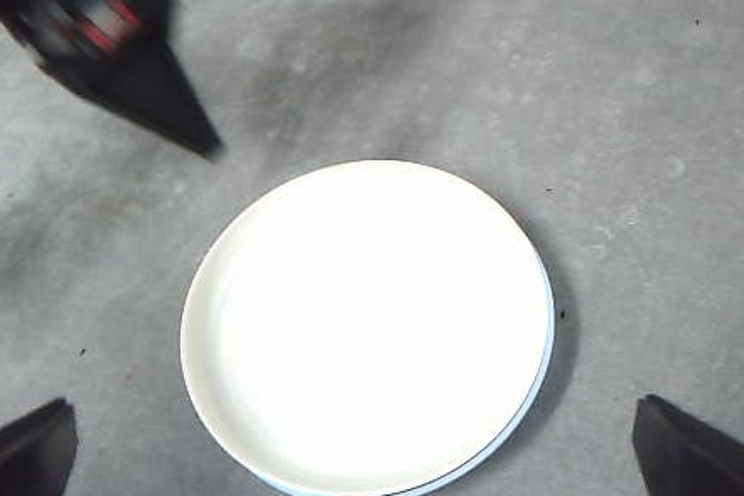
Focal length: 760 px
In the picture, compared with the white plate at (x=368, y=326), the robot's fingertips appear lower.
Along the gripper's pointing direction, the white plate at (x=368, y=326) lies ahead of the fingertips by 29 centimeters.
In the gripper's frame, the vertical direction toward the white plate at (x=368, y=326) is down.
